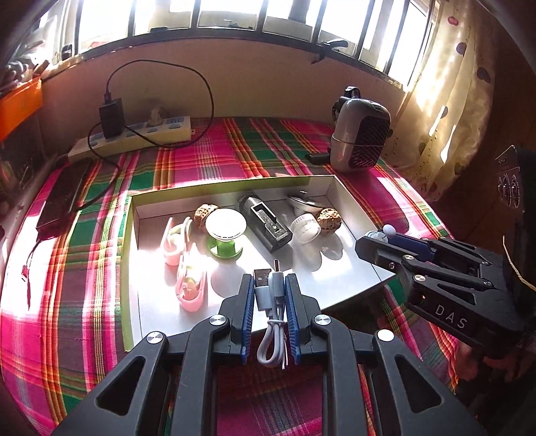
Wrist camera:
After a horizontal mirror of the image, is the white bottle cap seen at 306,229 found to the right or left of the power strip?
Left
To help someone find the power strip, should I tell them to look left of the white bottle cap seen at 306,229 in the image?
Yes
If the camera may only move in a straight line, which of the power strip or the white bottle cap seen at 306,229 is the longer trip to bump?
The power strip
If a lamp at the camera lit two equally pale objects, which would get less light, the power strip or the white bottle cap seen at 306,229?
The power strip
